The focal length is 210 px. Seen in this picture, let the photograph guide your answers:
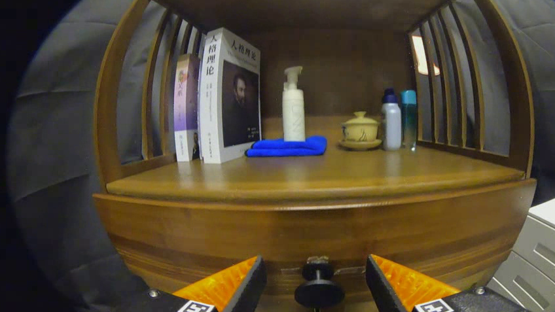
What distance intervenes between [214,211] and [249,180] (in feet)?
0.20

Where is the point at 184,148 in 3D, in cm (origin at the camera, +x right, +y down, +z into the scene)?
(-17.5, -1.9, 37.7)

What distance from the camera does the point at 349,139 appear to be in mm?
385

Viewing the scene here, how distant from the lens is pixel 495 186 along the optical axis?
0.427 ft

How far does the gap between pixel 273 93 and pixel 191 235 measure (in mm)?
429

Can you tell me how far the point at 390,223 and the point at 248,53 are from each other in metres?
0.43

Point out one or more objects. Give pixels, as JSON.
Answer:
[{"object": "black drawer knob", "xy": [319, 292]}]

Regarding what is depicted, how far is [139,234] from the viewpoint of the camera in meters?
0.18

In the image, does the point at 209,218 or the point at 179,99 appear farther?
the point at 179,99

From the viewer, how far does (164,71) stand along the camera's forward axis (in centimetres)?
33.5

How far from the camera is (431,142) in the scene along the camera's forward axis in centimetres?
37.3

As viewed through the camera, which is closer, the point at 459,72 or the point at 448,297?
the point at 448,297

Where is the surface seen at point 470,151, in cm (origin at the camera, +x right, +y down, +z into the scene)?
(30.5, -1.5, 24.0)

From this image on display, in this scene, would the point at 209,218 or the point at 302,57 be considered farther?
the point at 302,57

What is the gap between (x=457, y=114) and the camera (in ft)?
0.91

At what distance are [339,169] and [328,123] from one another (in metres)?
0.29

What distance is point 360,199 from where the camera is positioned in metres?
0.16

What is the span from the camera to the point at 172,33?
322 millimetres
